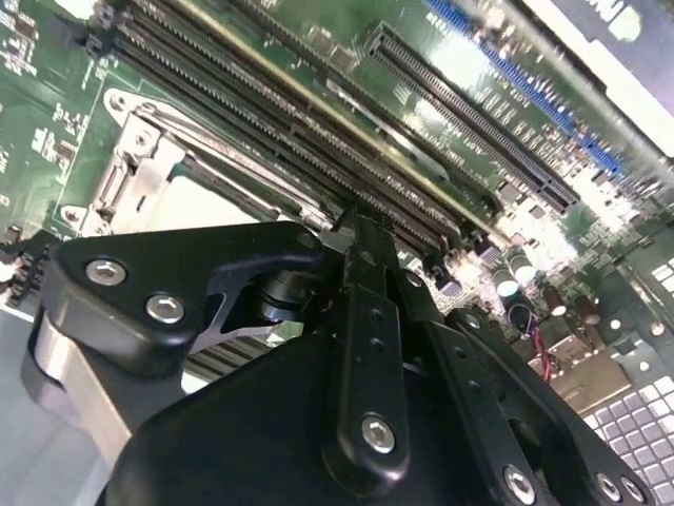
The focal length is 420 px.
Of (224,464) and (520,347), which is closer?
(224,464)

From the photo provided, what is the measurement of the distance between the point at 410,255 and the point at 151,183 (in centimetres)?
10.4

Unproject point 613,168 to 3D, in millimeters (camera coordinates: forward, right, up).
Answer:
(143, 96, 28)

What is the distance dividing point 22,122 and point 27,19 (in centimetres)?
3.7

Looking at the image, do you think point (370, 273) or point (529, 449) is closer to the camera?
point (529, 449)

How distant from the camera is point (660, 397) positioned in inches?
5.95

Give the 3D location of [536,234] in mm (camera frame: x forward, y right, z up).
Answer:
(166, 80, 6)

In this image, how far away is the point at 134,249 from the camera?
0.267 ft

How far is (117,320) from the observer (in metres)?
0.067

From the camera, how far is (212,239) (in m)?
0.097

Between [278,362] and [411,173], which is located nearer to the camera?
[278,362]

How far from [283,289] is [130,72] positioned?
9.2 centimetres

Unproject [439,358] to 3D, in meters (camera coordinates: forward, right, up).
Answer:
(0.091, 0.023, -0.024)

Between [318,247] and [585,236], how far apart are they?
11.4cm

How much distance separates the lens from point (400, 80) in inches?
5.28

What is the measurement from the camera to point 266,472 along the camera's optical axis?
58mm

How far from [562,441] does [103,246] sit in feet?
0.333

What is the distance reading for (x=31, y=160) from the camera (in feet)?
0.519

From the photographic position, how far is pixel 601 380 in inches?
6.72

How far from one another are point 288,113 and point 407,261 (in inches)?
2.97

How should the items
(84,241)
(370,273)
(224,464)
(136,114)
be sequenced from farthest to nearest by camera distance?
(136,114) → (370,273) → (84,241) → (224,464)

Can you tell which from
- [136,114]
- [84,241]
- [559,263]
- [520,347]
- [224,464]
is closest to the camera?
[224,464]

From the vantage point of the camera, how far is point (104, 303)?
6.7 centimetres
